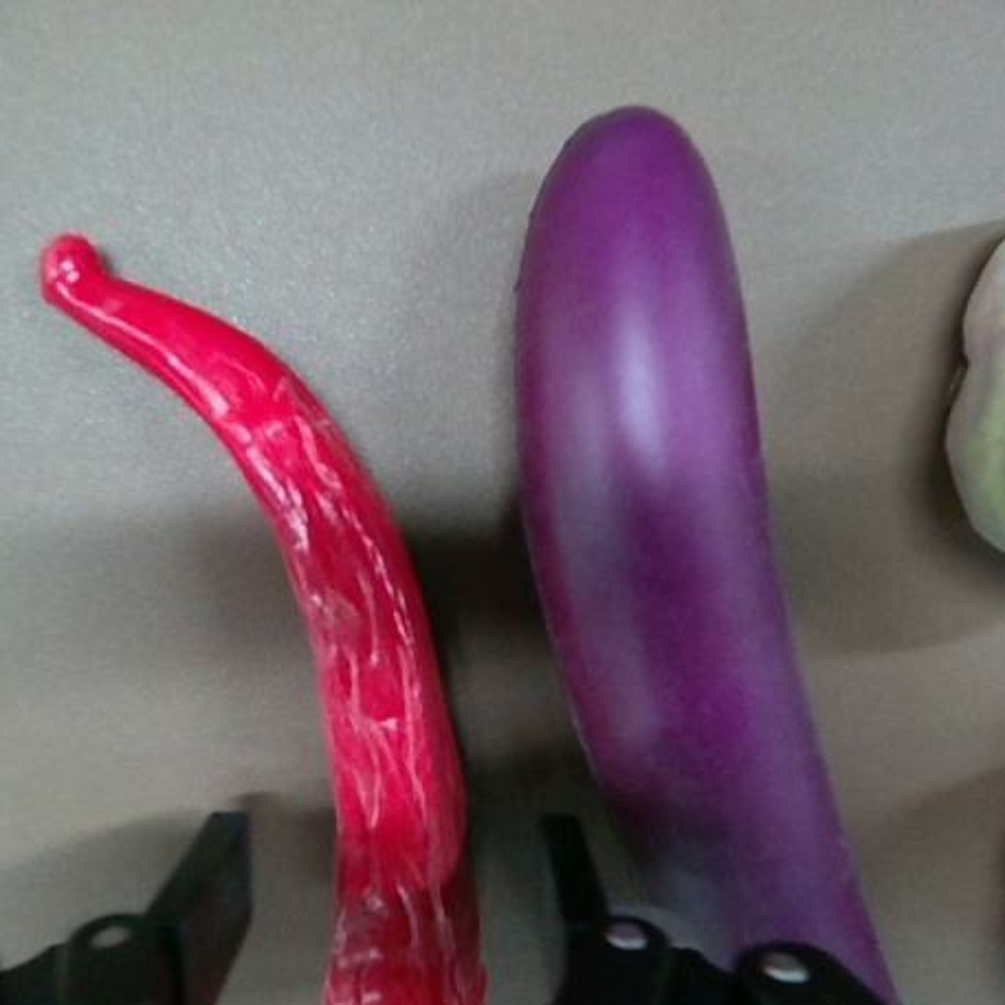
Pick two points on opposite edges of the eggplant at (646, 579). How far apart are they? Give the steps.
Real size ≈ 3.7 cm
Edges: (541, 602), (773, 552)
Size in the image = √((773 - 541)² + (602 - 552)²) = 237 px
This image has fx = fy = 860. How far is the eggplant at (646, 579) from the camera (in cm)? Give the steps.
Depth = focal length · real size / size in the image = 860 · 3.7 / 237 = 13.4 cm
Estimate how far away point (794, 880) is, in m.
0.13
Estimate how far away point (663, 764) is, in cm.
13.1
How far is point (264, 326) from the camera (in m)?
0.15
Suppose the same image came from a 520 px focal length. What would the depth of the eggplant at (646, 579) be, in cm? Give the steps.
Depth = focal length · real size / size in the image = 520 · 3.7 / 237 = 8.1 cm
